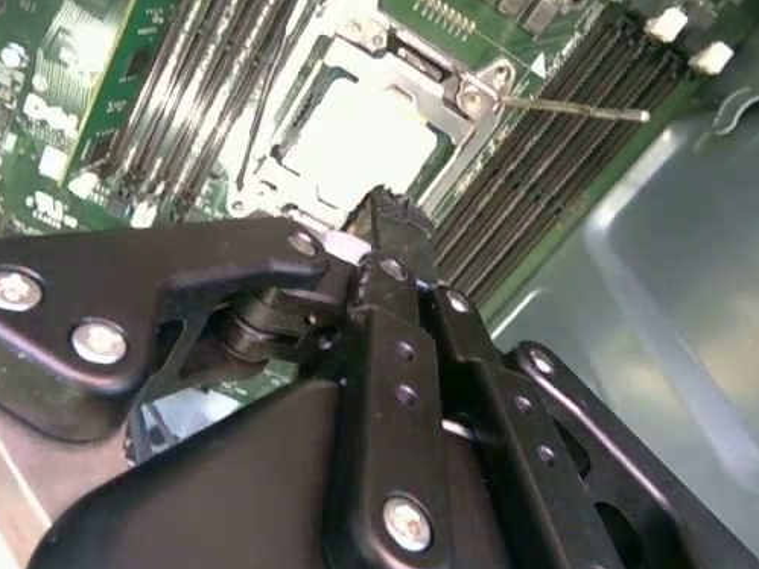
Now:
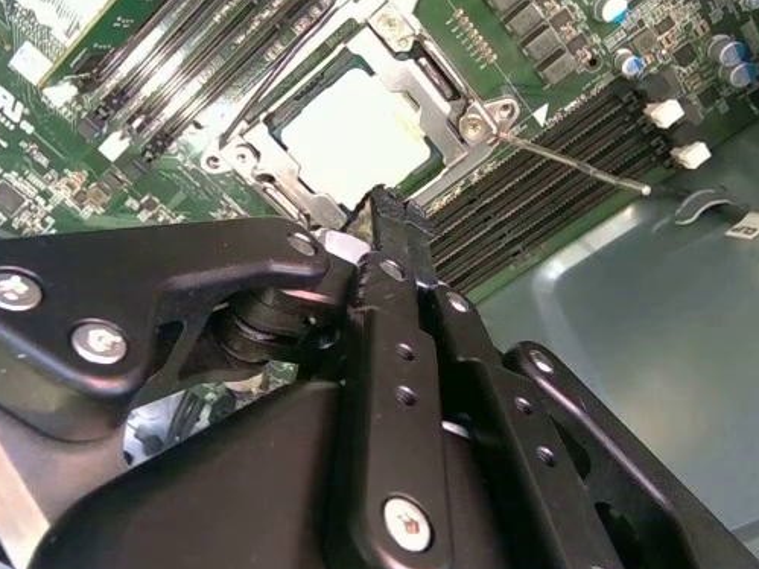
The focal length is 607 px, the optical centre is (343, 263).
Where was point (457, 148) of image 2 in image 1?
[462, 125]
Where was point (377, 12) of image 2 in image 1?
[343, 20]
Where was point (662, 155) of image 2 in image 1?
[680, 69]
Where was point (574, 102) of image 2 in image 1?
[570, 43]
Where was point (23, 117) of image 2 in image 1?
[65, 214]
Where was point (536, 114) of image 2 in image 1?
[534, 68]
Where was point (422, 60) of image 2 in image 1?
[400, 51]
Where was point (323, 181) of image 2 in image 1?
[340, 194]
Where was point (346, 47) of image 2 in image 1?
[323, 63]
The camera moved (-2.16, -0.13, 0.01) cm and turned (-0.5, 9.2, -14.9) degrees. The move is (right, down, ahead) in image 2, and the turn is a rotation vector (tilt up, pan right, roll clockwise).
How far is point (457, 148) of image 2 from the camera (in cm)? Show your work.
In image 1: (462, 125)
Lens distortion: small
Without the rotation = (462, 125) rotated by (0.5, -9.2, 14.9) degrees = (396, 145)
Parallax in x = 396 - 457 = -61 px
Pixels from centre = 396 - 343 = 53 px
Depth = (focal length · move right - pixels from centre · move ahead) / parallax = (607 · (-2.16) - 53 · 0.01) / (-61) = (-1311.12 - 0.53) / (-61) = -1311.65 / (-61) = 21.5 cm
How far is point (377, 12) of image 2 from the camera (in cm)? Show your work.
In image 1: (343, 20)
Lens distortion: small
Without the rotation = (343, 20) rotated by (0.5, -9.2, 14.9) degrees = (310, 8)
Parallax in x = 310 - 377 = -67 px
Pixels from centre = 310 - 343 = -33 px
Depth = (focal length · move right - pixels from centre · move ahead) / parallax = (607 · (-2.16) - (-33) · 0.01) / (-67) = (-1311.12 - (-0.33)) / (-67) = -1310.79 / (-67) = 19.6 cm
